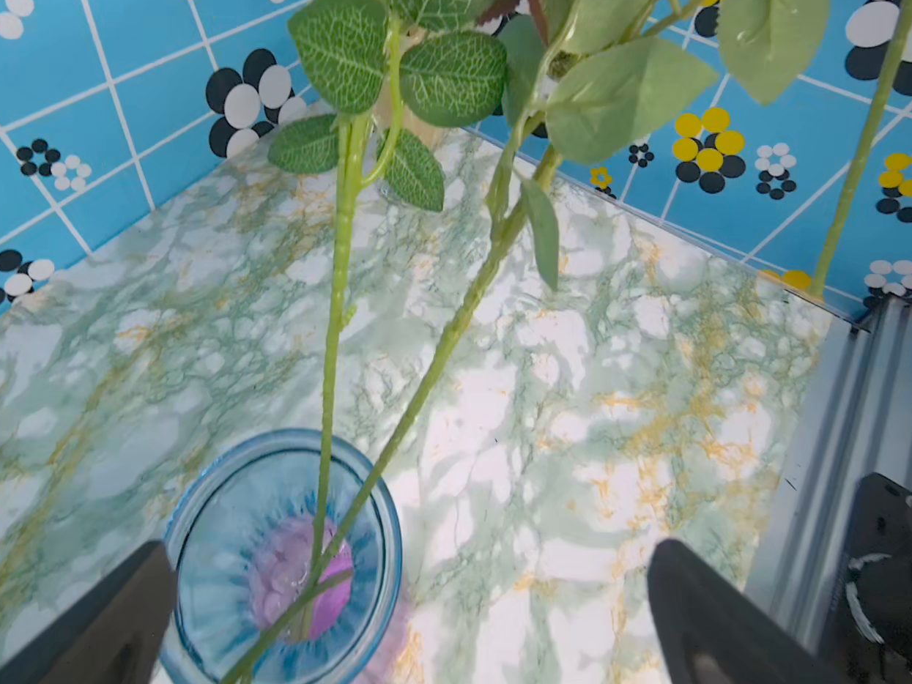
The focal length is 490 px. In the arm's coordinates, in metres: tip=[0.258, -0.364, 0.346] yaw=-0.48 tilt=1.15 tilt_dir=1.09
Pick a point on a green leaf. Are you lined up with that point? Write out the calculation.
Green leaf: pixel (340, 26)
Spot straight below the gripper: (397, 676)
Offset right in the picture ≈ -0.017 m
Offset up in the picture ≈ 0.113 m
Picture right, in the arm's axes = (cos(yaw), sin(yaw)) = (cos(-0.48), sin(-0.48)) = (0.887, -0.462)
Picture up, in the arm's axes = (-sin(yaw), cos(yaw)) = (0.462, 0.887)
Move = offset right × picture right + offset up × picture up = -0.017 × (0.887, -0.462) + 0.113 × (0.462, 0.887) = (0.037, 0.108) m
Target = tip + move = (0.258, -0.364) + (0.037, 0.108) = (0.295, -0.256) m
Length of the move = √(0.037² + 0.108²) = 0.114 m
Lined up (within 0.02 m)? 0.114 ≥ 0.02, so no
